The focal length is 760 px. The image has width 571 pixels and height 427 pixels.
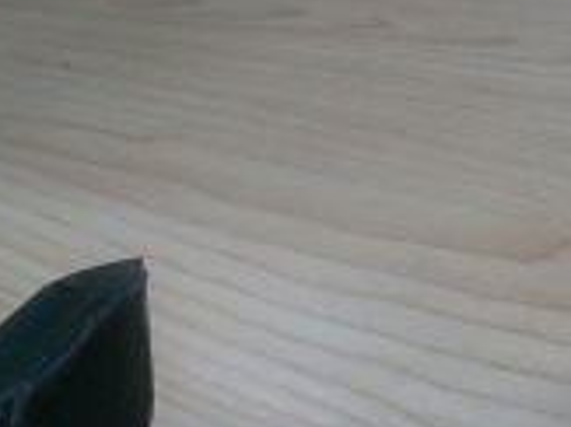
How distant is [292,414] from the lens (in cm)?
15.6

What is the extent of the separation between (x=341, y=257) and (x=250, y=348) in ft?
0.12

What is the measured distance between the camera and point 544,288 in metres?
0.17

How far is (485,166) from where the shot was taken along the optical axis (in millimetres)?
213

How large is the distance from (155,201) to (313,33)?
0.11 m

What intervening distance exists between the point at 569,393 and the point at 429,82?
13.2 cm

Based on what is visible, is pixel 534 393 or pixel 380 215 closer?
pixel 534 393

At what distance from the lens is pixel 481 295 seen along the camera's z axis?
175mm

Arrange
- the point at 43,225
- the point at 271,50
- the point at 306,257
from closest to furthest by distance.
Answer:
the point at 306,257, the point at 43,225, the point at 271,50

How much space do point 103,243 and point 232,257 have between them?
37 mm

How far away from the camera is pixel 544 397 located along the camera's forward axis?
149 millimetres

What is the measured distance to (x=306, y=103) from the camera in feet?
0.83

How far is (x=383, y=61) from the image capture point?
26.9 centimetres

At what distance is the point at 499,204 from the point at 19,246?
130mm

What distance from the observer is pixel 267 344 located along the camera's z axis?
173 mm

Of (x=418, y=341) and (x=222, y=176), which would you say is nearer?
(x=418, y=341)

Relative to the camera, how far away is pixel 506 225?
19.2 centimetres

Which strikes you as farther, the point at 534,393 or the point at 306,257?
the point at 306,257

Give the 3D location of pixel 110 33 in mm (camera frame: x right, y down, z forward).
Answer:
(-68, -70, 314)

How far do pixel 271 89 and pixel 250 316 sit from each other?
106mm

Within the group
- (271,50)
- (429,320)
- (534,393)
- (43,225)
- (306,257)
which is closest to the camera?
(534,393)

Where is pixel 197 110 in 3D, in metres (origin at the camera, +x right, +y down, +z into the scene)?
(-0.028, -0.034, 0.259)

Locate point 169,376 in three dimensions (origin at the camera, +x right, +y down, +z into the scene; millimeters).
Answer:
(-25, 36, 170)
